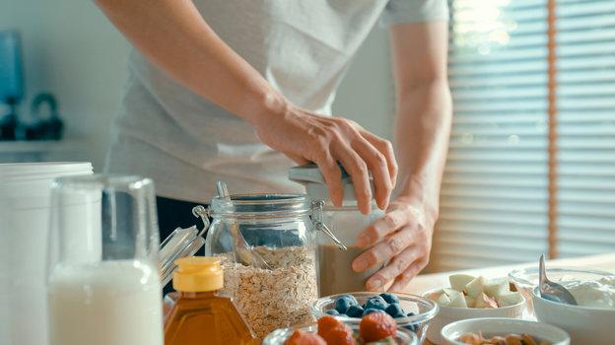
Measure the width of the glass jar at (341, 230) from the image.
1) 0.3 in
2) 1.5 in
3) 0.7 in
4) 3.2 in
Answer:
4
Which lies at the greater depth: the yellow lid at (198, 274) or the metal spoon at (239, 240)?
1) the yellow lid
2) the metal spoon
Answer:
2
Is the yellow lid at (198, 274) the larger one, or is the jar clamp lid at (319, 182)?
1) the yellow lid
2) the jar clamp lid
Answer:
2
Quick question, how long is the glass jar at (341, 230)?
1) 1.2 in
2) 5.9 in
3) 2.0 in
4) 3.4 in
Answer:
2
